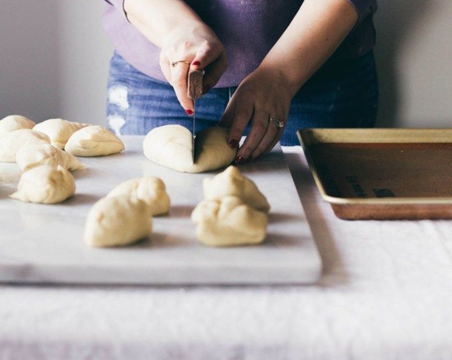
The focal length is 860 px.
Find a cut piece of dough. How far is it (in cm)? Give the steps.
Location: (181, 147)
Endpoints: (143, 145), (236, 152)
Span in the image = √((236 - 143)² + (152 - 145)²) = 93 px
True span ≈ 11.8 cm
Distance = focal length × true span / span in the image = 860 × 11.8 / 93 = 109.1 cm
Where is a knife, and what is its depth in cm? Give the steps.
Location: (195, 95)
Endpoints: (193, 162), (195, 70)
Span in the image = √((195 - 193)² + (162 - 70)²) = 92 px
True span ≈ 11.0 cm
Distance = focal length × true span / span in the image = 860 × 11.0 / 92 = 102.8 cm
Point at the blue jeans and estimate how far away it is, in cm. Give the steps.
Location: (308, 106)
Endpoints: (107, 106), (376, 97)
Span in the image = √((376 - 107)² + (106 - 97)²) = 269 px
True span ≈ 45.8 cm
Distance = focal length × true span / span in the image = 860 × 45.8 / 269 = 146.4 cm
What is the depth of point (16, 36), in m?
1.841
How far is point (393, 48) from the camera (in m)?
1.703
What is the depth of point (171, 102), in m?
1.429
